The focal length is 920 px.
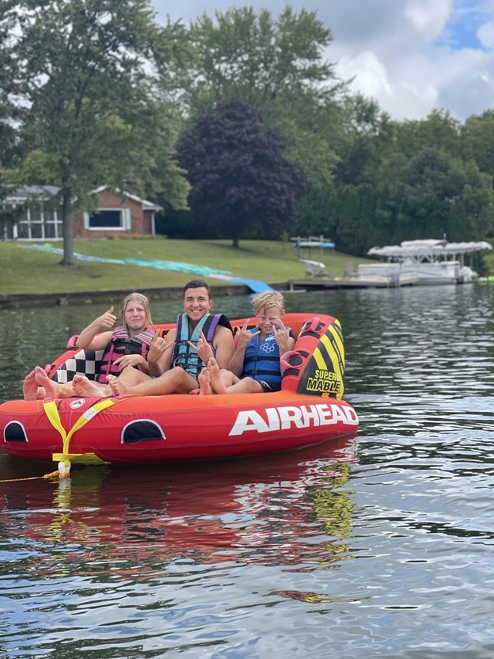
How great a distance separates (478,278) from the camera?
56.1m

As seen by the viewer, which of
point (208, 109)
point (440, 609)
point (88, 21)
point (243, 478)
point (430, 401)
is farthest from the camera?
point (208, 109)

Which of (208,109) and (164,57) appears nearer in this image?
(164,57)

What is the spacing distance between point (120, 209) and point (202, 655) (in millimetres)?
61257

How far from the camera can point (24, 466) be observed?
9.58 meters

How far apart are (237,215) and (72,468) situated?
5599 centimetres

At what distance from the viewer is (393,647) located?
4863 mm

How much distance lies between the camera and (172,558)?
6297 mm

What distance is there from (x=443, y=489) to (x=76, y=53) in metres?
38.3

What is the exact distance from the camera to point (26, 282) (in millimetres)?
39781

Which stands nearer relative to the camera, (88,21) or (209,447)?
(209,447)

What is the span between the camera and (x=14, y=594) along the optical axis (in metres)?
5.68

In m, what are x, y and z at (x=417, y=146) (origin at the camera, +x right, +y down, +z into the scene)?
(13.80, -14.82, 74.69)

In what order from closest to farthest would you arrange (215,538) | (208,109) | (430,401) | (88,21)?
1. (215,538)
2. (430,401)
3. (88,21)
4. (208,109)

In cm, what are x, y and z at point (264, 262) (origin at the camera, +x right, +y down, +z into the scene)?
(106, -415, 5725)

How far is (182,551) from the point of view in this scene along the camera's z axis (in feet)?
21.2

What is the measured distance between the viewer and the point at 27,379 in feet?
31.8

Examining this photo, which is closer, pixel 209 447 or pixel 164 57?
pixel 209 447

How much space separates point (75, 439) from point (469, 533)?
3.99m

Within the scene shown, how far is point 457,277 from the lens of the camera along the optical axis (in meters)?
51.4

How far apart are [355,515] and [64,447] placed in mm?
3144

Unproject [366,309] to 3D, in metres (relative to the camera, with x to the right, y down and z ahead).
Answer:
(4.03, -0.68, 31.00)

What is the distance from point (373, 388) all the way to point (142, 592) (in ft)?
27.8
